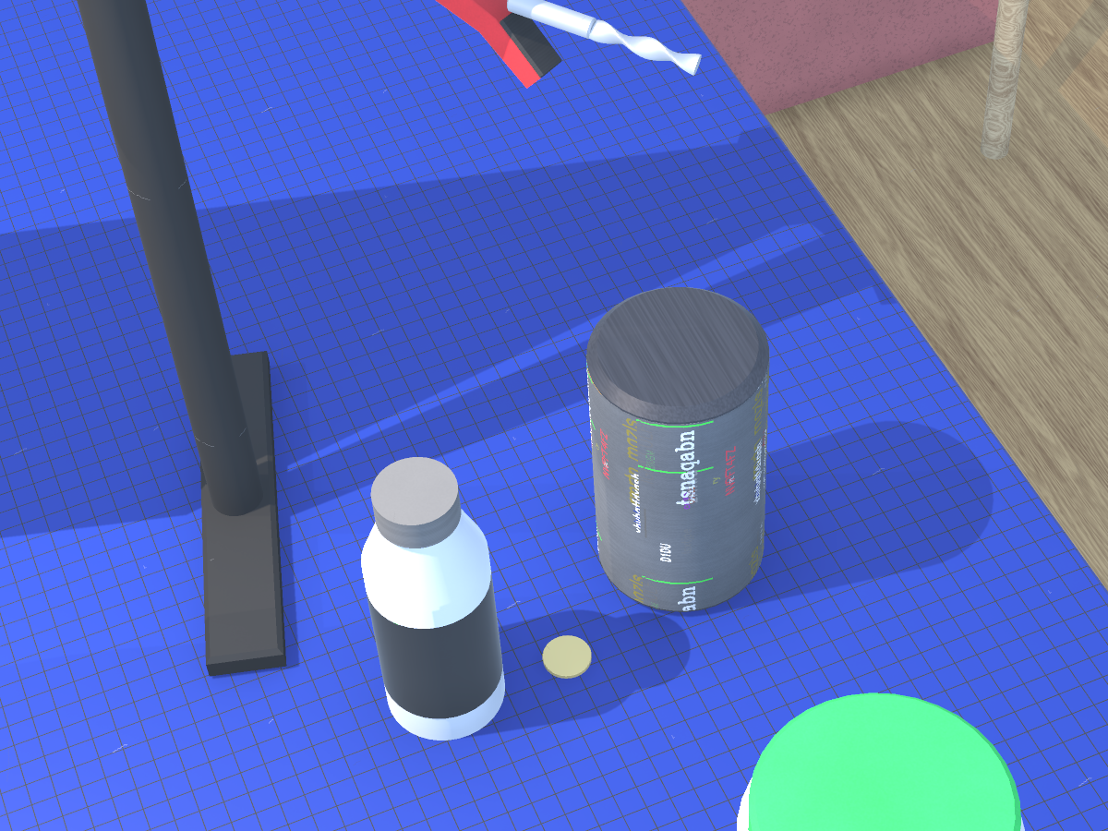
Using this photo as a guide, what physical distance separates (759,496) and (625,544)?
54mm

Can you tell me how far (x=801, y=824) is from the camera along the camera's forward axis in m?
0.67

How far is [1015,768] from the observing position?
83.0 cm

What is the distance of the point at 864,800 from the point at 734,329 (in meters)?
0.21

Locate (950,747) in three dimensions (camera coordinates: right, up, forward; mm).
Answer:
(119, -100, 680)

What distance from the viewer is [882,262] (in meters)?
2.20

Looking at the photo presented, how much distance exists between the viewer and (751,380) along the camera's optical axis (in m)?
0.80

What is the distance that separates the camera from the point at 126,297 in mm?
1011

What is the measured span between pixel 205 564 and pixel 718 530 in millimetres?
208

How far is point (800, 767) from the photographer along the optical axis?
0.68 m

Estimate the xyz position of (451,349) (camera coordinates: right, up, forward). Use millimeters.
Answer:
(-45, 29, 981)

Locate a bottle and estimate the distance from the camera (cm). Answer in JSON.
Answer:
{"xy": [432, 603], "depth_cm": 78.6}

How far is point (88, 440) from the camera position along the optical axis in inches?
37.69

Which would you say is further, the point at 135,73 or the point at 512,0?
the point at 512,0

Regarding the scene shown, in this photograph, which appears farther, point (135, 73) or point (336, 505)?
point (336, 505)

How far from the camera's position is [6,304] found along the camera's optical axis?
1013 mm

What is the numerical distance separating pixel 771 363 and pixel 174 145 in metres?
0.31

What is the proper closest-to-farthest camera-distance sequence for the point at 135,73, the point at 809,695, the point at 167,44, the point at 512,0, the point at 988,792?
the point at 988,792
the point at 135,73
the point at 512,0
the point at 809,695
the point at 167,44
